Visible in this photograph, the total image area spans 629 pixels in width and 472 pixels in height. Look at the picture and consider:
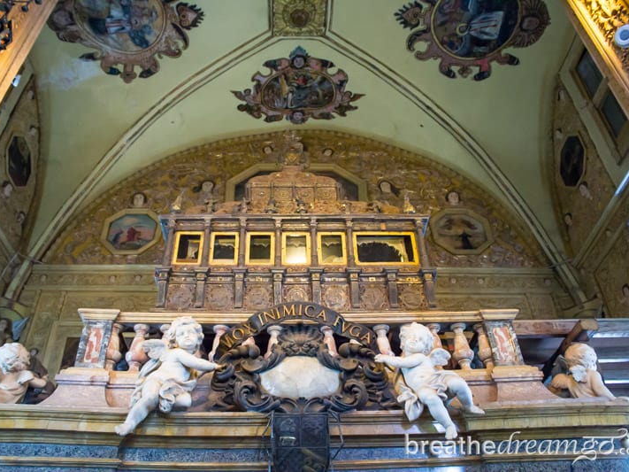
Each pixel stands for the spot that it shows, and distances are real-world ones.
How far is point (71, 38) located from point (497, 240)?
9.98m

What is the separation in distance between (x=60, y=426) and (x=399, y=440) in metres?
2.86

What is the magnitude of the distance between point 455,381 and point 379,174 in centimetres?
901

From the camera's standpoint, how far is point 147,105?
12277 mm

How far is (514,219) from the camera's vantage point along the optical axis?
41.7 feet

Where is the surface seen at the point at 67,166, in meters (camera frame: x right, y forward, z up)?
(-5.58, 12.27, 1.56)

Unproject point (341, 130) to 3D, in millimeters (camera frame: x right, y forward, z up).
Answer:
(693, 13900, 2670)

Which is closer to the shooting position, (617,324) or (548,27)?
(617,324)

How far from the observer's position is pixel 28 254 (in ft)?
37.4

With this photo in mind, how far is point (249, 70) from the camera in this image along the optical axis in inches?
488

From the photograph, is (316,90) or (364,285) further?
(316,90)

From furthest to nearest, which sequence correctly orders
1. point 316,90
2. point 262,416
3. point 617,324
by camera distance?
point 316,90, point 617,324, point 262,416

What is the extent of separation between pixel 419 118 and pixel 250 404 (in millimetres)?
9695

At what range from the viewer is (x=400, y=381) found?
191 inches

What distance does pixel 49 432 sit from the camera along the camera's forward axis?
453 cm

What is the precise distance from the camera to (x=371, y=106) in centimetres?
1314

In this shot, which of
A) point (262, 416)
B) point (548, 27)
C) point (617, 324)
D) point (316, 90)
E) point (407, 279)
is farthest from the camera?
point (316, 90)

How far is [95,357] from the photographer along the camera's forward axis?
5166 millimetres

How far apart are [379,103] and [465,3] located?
9.67 feet

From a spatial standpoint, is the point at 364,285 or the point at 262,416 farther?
the point at 364,285

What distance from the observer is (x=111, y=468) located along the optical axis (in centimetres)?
446

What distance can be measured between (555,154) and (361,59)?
480 cm

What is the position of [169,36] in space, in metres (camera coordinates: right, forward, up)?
(-3.00, 11.25, 4.11)
